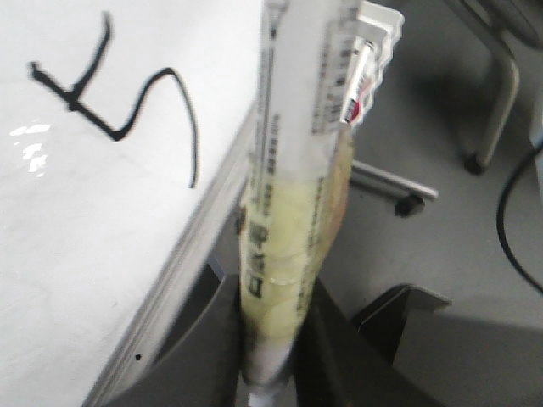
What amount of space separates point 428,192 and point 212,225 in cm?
100.9

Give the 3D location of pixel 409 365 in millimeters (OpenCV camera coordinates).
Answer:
(241, 315, 740)

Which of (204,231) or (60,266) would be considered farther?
(204,231)

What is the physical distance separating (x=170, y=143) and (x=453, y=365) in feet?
2.08

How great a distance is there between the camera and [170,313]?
21.5cm

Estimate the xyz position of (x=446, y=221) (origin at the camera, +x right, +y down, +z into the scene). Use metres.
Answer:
(0.473, 0.095, 1.139)

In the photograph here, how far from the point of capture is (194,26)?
230mm

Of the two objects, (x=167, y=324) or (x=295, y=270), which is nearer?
(x=295, y=270)

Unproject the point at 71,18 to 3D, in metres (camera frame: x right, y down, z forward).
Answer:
(-0.090, -0.076, 0.189)

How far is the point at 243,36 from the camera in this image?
0.25 meters

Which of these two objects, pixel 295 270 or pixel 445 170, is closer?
pixel 295 270

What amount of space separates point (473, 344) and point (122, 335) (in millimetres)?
634

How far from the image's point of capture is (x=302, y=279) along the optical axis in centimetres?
9.2

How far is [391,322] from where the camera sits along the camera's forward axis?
870 millimetres

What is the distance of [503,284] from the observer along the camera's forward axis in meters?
1.09

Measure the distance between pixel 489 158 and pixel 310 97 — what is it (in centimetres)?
126.8

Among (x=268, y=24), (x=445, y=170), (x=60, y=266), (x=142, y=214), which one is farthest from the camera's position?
(x=445, y=170)

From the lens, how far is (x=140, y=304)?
0.21 metres

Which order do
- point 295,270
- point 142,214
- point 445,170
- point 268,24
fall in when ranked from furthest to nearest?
1. point 445,170
2. point 142,214
3. point 295,270
4. point 268,24

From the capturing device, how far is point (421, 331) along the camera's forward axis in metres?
0.77

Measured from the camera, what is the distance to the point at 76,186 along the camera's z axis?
0.622ft

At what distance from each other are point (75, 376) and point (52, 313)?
3.1 cm

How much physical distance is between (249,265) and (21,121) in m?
0.14
